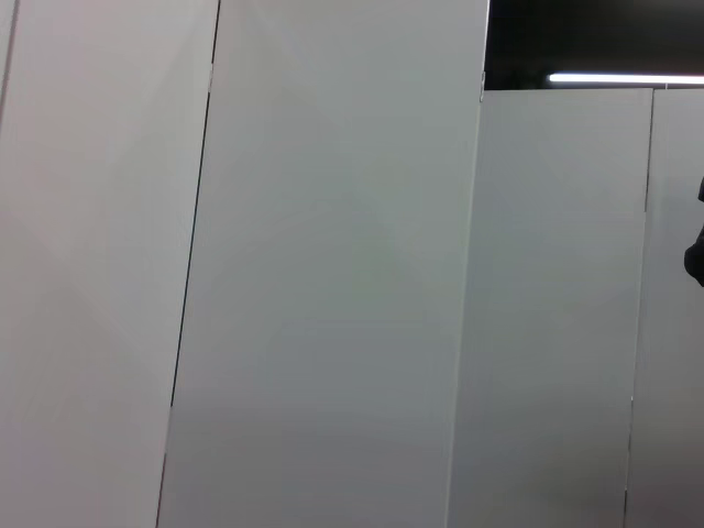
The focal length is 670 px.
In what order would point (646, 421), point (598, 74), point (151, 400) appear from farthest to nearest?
point (598, 74)
point (646, 421)
point (151, 400)

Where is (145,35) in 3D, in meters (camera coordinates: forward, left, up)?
(0.772, 0.227, 0.264)

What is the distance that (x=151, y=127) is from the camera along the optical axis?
80.2 centimetres

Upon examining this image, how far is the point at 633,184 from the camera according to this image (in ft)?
4.681

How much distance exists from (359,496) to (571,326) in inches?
28.63

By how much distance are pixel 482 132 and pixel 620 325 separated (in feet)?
1.657

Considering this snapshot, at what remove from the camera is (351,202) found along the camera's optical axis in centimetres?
90.5

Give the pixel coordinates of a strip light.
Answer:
(622,79)

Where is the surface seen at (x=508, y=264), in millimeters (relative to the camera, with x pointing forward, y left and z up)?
(1449, -354, 5)

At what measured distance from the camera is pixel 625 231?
1421 millimetres

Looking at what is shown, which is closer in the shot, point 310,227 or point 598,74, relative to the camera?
point 310,227

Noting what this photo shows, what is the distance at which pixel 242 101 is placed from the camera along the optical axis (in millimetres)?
919

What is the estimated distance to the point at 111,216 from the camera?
2.444 ft

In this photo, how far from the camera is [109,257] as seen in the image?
747 millimetres

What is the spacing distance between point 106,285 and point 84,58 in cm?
24.0

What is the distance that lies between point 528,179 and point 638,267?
0.292 meters

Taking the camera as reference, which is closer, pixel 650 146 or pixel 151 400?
pixel 151 400

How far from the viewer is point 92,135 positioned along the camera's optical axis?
0.702 meters
